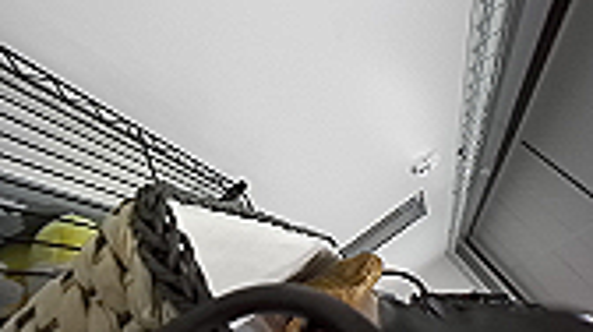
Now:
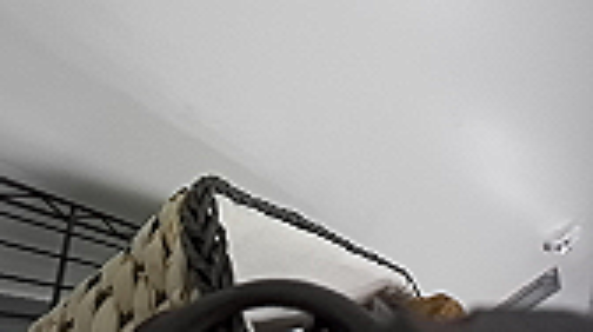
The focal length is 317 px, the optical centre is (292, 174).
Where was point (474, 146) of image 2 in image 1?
[353, 64]
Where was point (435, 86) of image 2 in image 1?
[319, 0]
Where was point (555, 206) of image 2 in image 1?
[419, 133]
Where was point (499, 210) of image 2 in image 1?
[375, 129]
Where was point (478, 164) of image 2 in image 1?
[357, 82]
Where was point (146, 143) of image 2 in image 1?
[51, 2]
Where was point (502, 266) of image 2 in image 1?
[381, 185]
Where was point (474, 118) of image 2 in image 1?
[352, 37]
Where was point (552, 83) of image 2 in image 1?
[412, 17]
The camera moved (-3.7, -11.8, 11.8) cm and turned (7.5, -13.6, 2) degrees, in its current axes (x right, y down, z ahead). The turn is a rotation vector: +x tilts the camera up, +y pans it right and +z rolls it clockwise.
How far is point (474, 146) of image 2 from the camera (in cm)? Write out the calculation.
Same point in image 1: (353, 64)
Lens distortion: small
Without the rotation = (353, 64) rotated by (-7.5, 13.6, -2) degrees = (429, 99)
Disparity in y = 99 - 146 = -47 px
Pixels from centre = 99 - 174 = -75 px
Depth = (focal length * move down - pixels from centre * move ahead) / disparity = (317 * (-11.8) - (-75) * 11.8) / (-47) = (-3740.6 - (-885)) / (-47) = -2855.6 / (-47) = 60.8 cm
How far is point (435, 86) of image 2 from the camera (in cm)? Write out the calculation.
Same point in image 1: (319, 0)
Lens distortion: small
Without the rotation = (319, 0) rotated by (-7.5, 13.6, -2) degrees = (388, 42)
Disparity in x = 388 - 435 = -47 px
Pixels from centre = 388 - 292 = 96 px
Depth = (focal length * move right - pixels from centre * move ahead) / disparity = (317 * (-3.7) - 96 * 11.8) / (-47) = (-1172.9 - 1132.8) / (-47) = -2305.7 / (-47) = 49.1 cm
